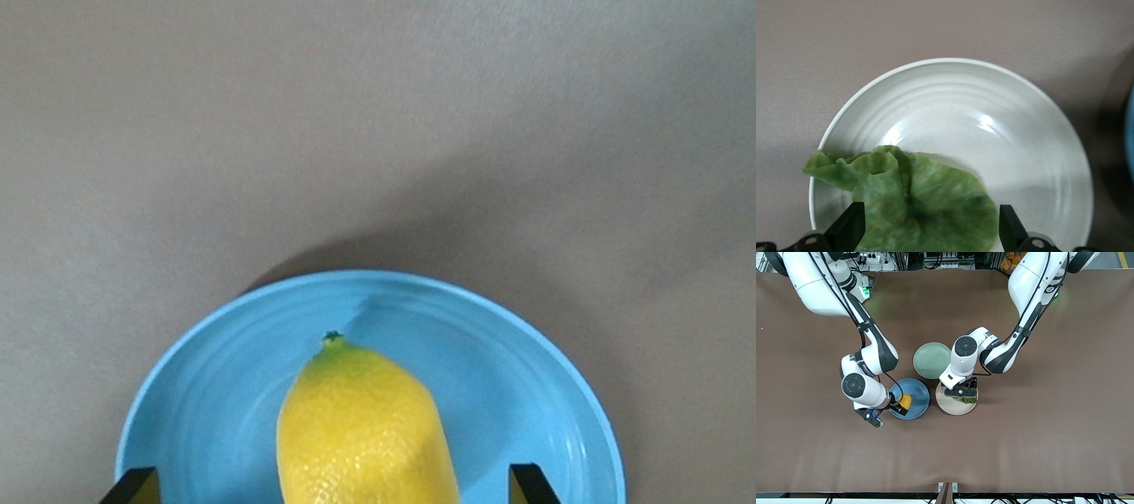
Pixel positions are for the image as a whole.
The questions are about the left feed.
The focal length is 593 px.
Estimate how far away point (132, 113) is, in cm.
22.9
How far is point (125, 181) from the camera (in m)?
0.23
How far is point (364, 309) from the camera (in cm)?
22.8
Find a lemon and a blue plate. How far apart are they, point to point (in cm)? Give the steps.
Lemon: at (366, 463), depth ~ 18.1 cm
Blue plate: at (531, 395), depth ~ 23.0 cm
Gap in the image plane ~ 6.4 cm
Depth gap = 23.0 - 18.1 = 4.9 cm
Total distance = sqrt(gap in the image plane**2 + depth gap**2) = sqrt(6.4**2 + 4.9**2) = 8.1 cm
